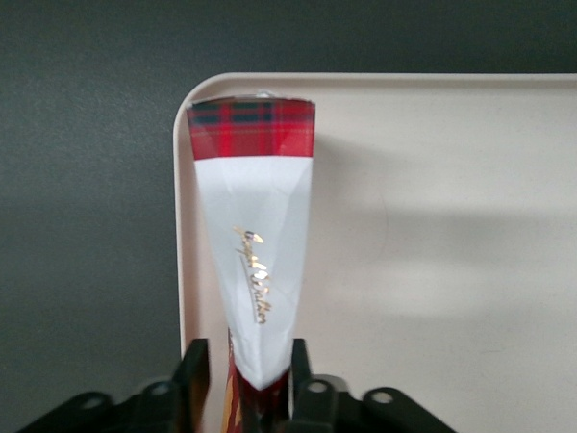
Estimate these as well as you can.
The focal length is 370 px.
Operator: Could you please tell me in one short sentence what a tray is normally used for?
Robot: A tray is normally used for holding or carrying items.
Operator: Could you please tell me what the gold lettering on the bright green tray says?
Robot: The tray is cream-white rather than bright green, and the gold lettering is on the white wrapped item instead.
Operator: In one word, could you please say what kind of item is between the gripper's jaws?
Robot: Package
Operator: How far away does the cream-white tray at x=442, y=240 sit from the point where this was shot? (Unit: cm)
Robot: 21.9 cm.
